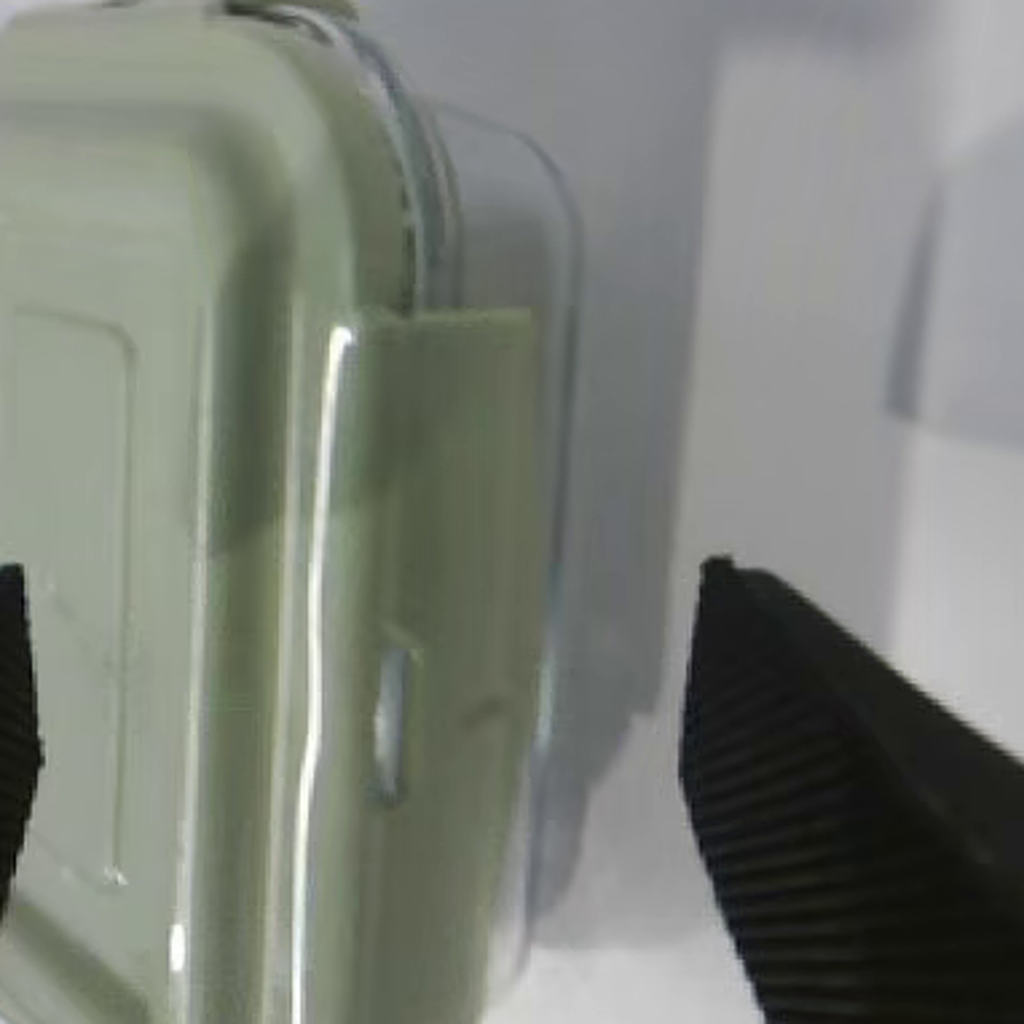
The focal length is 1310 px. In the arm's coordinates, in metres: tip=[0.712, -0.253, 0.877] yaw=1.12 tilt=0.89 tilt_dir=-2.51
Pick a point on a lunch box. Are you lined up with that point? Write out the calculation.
Lunch box: pixel (229, 518)
Spot straight below the gripper: (722, 567)
Gap right in the picture ≈ -0.023 m
Gap up in the picture ≈ 0.010 m
Picture right, in the arm's axes = (cos(yaw), sin(yaw)) = (cos(1.12), sin(1.12)) = (0.436, 0.900)
Picture up, in the arm's axes = (-sin(yaw), cos(yaw)) = (-0.900, 0.436)
Move = gap right × picture right + gap up × picture up = -0.023 × (0.436, 0.900) + 0.010 × (-0.900, 0.436) = (-0.019, -0.016) m
New position = tip + move = (0.712, -0.253) + (-0.019, -0.016) = (0.693, -0.269) m
Length of the move = √((-0.019)² + (-0.016)²) = 0.025 m
Lined up (within 0.02 m)? 0.025 ≥ 0.02, so no
